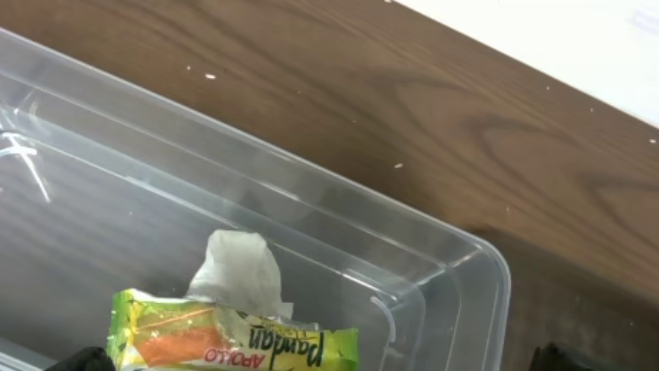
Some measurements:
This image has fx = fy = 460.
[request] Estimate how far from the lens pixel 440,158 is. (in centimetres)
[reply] Around 38.1 cm.
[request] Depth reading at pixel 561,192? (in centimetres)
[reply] It's roughly 39.4 cm from the lens.
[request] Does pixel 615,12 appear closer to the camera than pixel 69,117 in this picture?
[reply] nope
